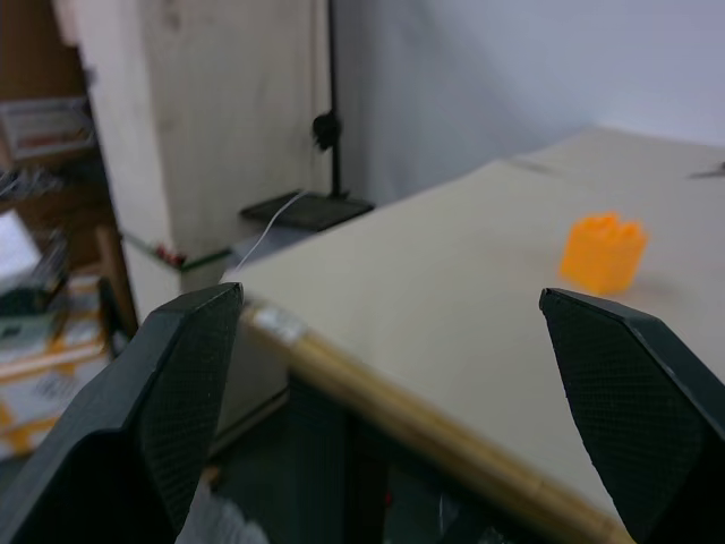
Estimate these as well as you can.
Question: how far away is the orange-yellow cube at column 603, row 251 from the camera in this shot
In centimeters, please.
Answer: 27.1 cm

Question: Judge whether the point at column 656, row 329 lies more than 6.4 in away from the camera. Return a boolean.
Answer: false

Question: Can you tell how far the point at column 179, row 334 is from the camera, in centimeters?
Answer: 7.0 cm

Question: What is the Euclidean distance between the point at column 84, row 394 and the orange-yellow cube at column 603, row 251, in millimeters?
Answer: 281 mm

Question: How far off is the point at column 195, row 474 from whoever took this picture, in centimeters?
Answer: 7.5 cm

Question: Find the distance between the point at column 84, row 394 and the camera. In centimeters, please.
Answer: 6.2 cm

